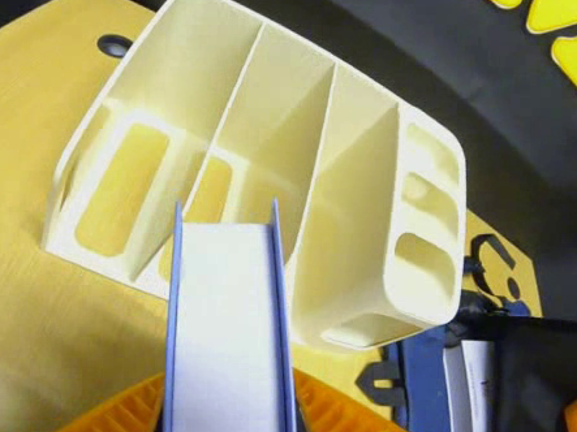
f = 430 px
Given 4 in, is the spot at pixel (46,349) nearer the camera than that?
No
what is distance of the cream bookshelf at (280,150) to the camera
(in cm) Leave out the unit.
42.7
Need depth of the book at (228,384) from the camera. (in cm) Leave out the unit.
11.1
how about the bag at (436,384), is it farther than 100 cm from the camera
No
